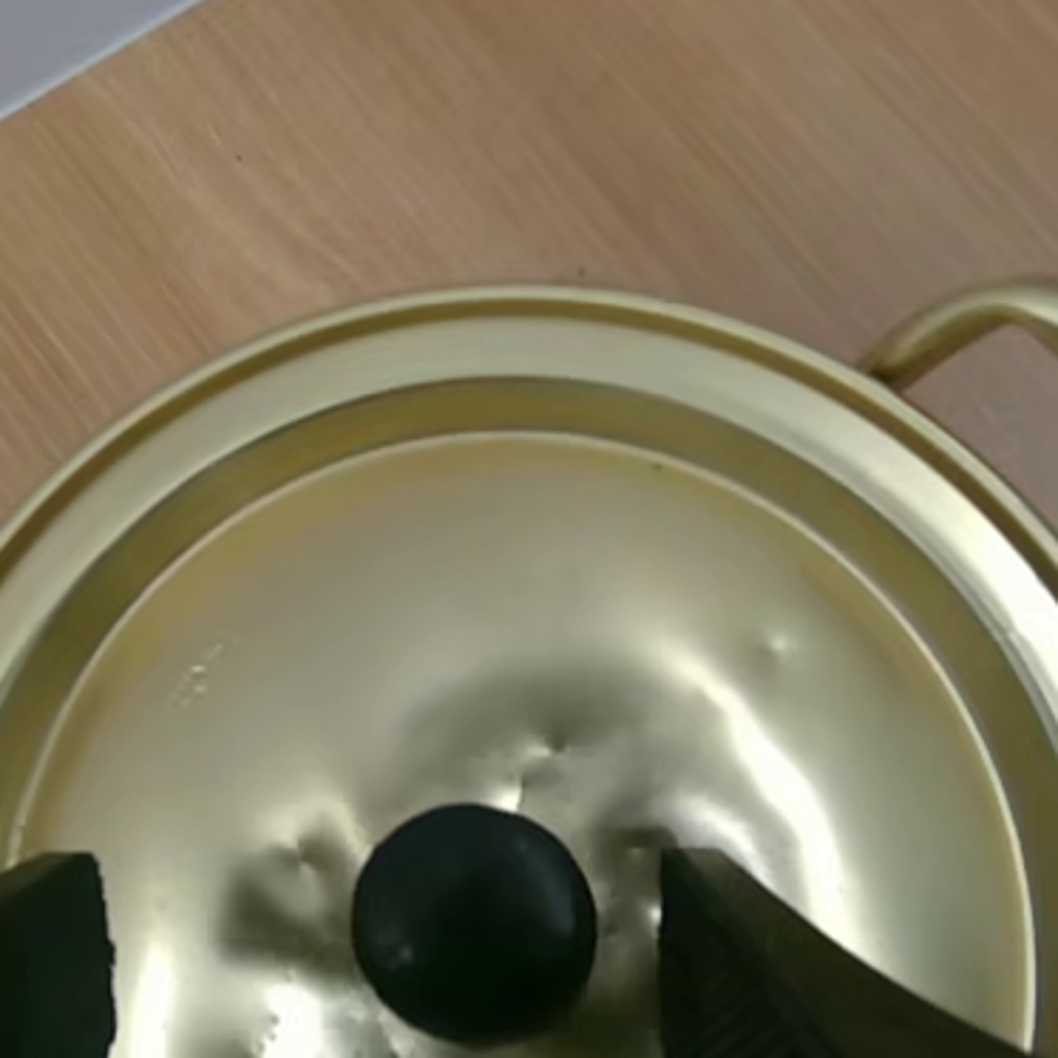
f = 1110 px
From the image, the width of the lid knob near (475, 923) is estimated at 26 mm.
